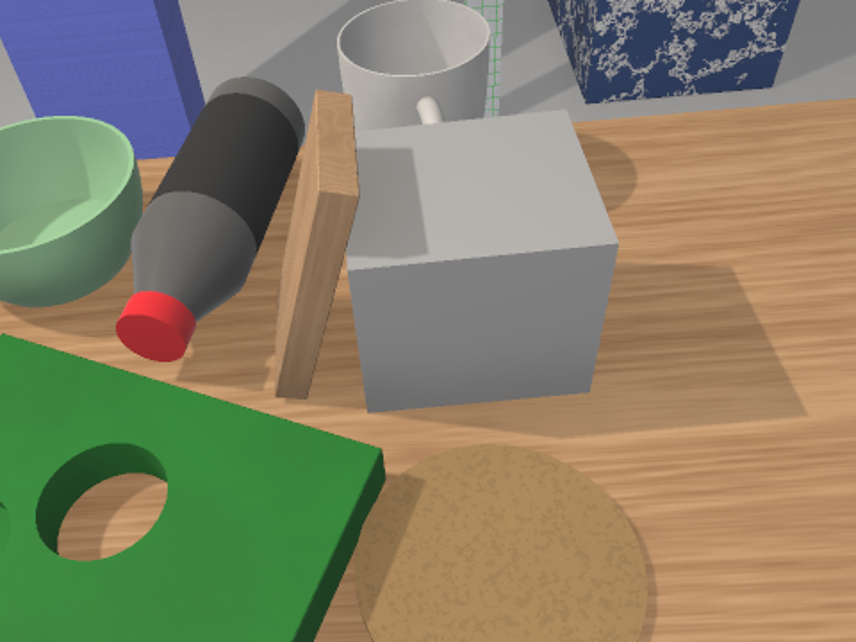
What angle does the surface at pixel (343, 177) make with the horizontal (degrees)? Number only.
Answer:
17
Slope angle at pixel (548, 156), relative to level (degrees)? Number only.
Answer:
0
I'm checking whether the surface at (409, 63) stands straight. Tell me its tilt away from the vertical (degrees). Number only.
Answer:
3
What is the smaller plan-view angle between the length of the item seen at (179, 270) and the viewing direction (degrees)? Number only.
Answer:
10
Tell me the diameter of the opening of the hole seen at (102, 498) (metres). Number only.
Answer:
0.048
